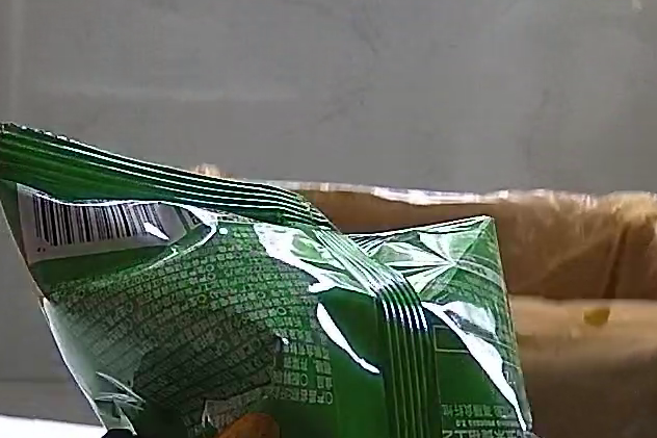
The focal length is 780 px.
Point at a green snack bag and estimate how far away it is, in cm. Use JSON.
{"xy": [323, 391], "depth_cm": 11.6}
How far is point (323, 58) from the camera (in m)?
1.50
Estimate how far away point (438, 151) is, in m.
1.63
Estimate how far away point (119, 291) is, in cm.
12.2
